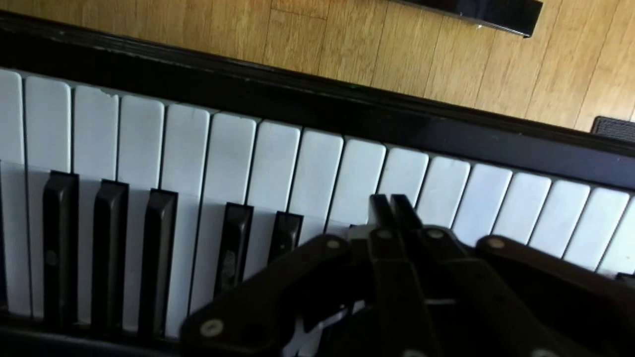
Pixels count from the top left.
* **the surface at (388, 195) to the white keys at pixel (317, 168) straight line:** 43 millimeters
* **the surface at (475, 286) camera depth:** 93 millimeters
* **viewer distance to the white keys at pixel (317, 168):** 199 millimeters
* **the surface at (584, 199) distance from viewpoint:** 207 millimeters
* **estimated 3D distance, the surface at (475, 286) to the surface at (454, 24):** 933 millimeters
